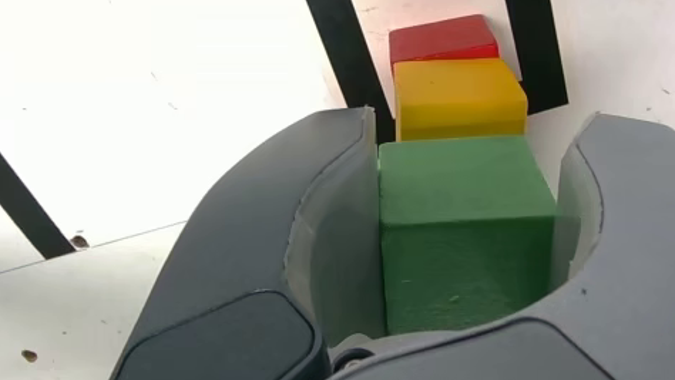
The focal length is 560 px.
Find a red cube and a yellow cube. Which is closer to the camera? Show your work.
Red cube: pixel (443, 40), depth: about 21.7 cm
Yellow cube: pixel (457, 98), depth: about 17.2 cm
Depths: 17.2 < 21.7
Closer: yellow cube
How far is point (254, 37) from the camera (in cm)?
24.1
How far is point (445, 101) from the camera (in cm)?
17.0
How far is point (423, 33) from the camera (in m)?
0.228
